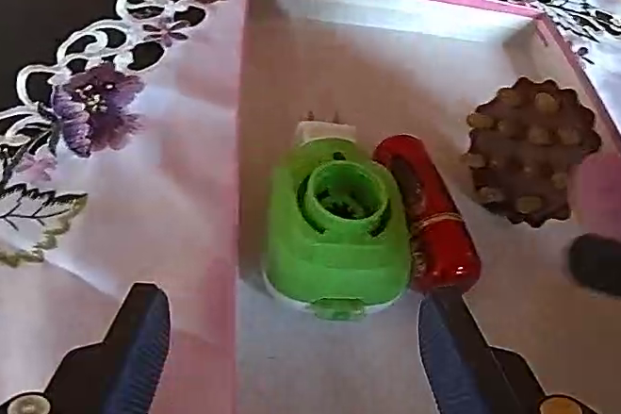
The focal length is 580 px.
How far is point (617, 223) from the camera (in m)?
0.198
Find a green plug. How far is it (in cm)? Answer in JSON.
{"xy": [336, 231], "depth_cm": 18.5}
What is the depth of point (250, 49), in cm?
29.5
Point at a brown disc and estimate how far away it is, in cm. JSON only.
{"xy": [532, 149], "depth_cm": 22.7}
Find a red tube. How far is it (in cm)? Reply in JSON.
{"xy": [429, 212], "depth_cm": 21.2}
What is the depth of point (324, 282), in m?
0.182
